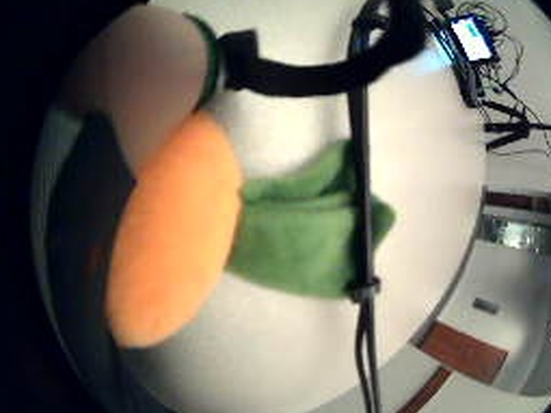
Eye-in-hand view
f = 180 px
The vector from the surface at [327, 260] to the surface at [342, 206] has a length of 3.0 centimeters.
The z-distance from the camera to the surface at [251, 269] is 8.0 centimeters.
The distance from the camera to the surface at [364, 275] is 8.9 centimeters.
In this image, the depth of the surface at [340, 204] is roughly 8.7 centimeters.
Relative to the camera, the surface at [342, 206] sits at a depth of 8.7 centimeters.
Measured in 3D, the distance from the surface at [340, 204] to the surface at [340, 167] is 1.9 centimeters.
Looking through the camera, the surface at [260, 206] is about 7.7 centimeters away.
